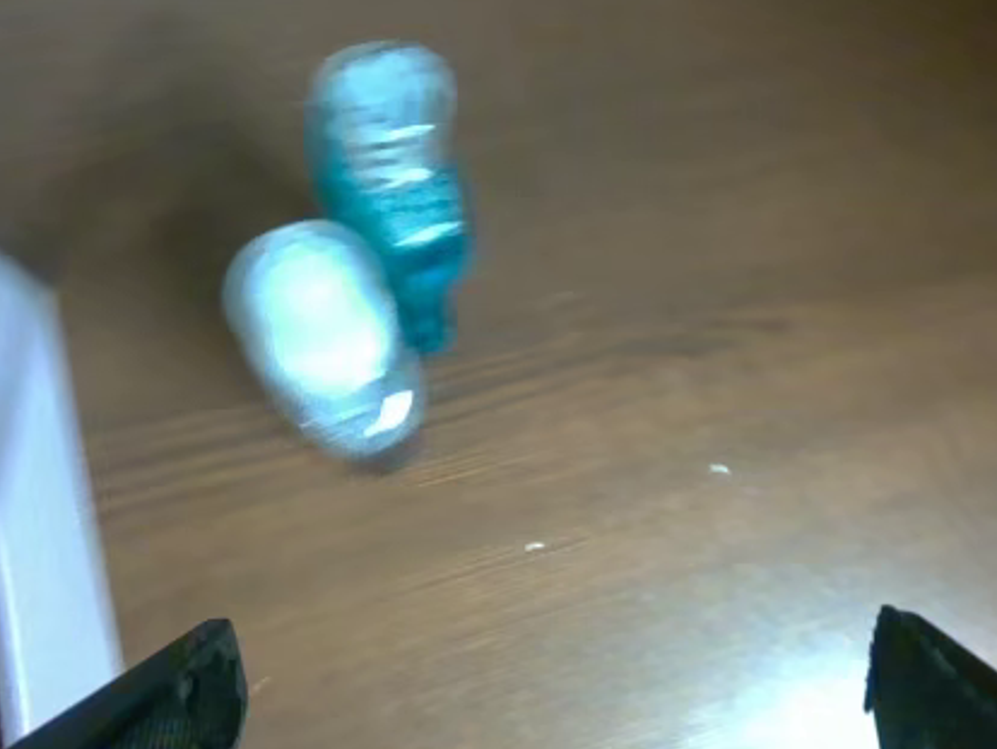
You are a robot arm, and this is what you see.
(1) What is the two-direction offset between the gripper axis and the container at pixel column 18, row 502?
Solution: Left: 182mm; down: 83mm.
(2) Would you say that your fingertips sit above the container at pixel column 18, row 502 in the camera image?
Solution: No.
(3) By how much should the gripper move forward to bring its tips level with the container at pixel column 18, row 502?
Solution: ~159mm.
